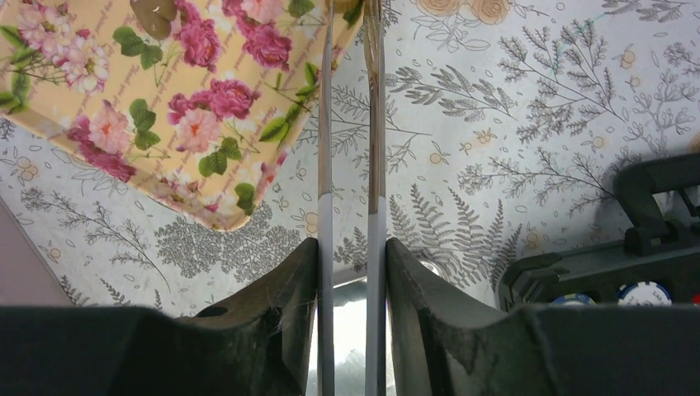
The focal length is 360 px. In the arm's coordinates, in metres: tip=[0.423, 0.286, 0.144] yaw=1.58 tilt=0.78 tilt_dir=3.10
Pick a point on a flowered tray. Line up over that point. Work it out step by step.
Flowered tray: at (178, 110)
Going straight down, the gripper lands at: (345, 209)
Error right in the picture: about -0.123 m
Error up in the picture: about 0.076 m
Picture right, in the arm's axes = (cos(yaw), sin(yaw)) = (cos(1.58), sin(1.58)) = (-0.009, 1.000)
Picture up, in the arm's axes = (-sin(yaw), cos(yaw)) = (-1.000, -0.009)
Move = error right * picture right + error up * picture up = -0.123 * (-0.009, 1.000) + 0.076 * (-1.000, -0.009) = (-0.075, -0.124) m
New position = tip + move = (0.423, 0.286) + (-0.075, -0.124) = (0.348, 0.162) m
Length of the move = sqrt((-0.075)^2 + (-0.124)^2) = 0.145 m
Lined up before moving (within 0.02 m)? 0.145 >= 0.02, so no
